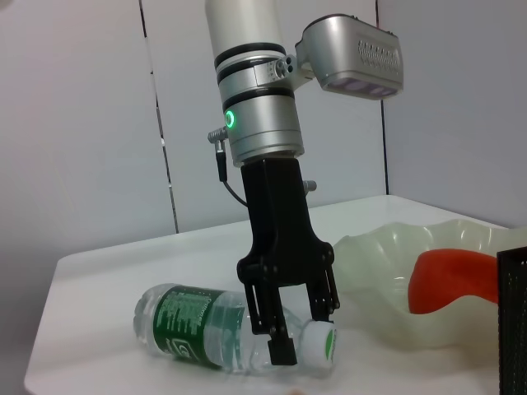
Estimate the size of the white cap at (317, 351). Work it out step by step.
Actual span ≈ 3.3 cm
Edges: (315, 367), (321, 322)
Span in pixels = √((321 - 315)² + (367 - 322)²) = 45 px
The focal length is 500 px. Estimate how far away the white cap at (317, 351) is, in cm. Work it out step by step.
Depth = focal length × actual span / span in pixels = 500 × 3.3 / 45 = 36.7 cm
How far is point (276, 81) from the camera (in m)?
0.347
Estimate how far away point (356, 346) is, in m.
0.422
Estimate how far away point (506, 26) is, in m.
0.636
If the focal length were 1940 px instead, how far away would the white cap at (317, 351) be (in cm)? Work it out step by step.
Depth = focal length × actual span / span in pixels = 1940 × 3.3 / 45 = 142.3 cm
